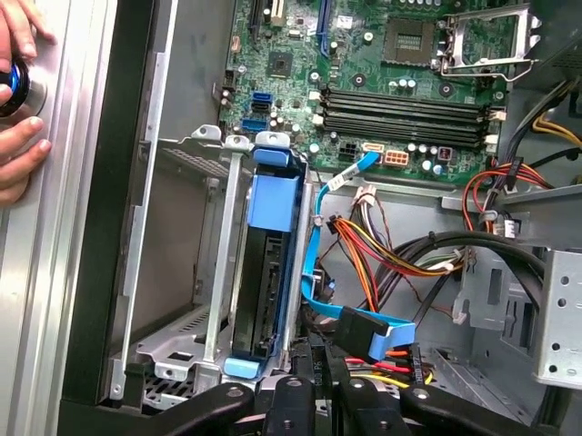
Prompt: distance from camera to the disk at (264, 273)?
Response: 0.186 m

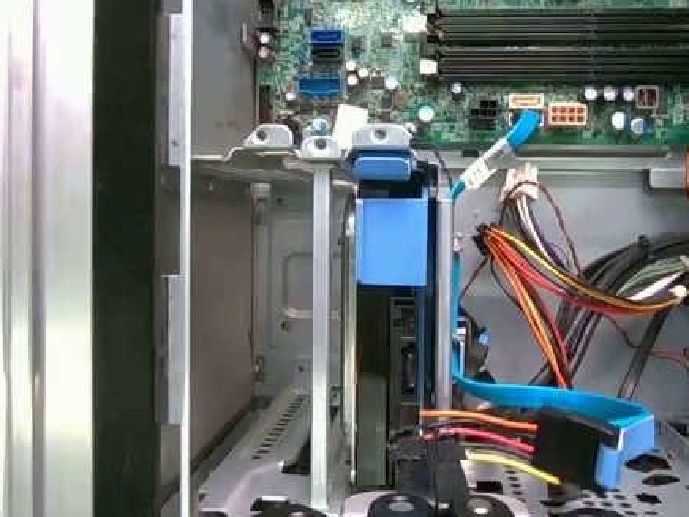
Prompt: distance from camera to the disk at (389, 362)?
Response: 0.198 m

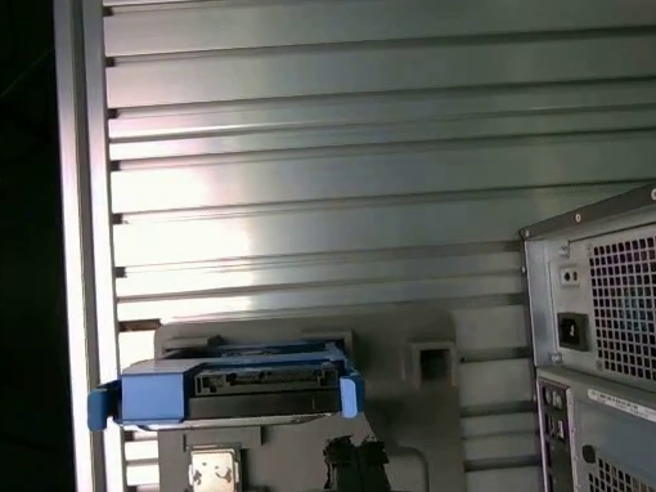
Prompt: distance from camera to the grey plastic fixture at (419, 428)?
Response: 0.360 m

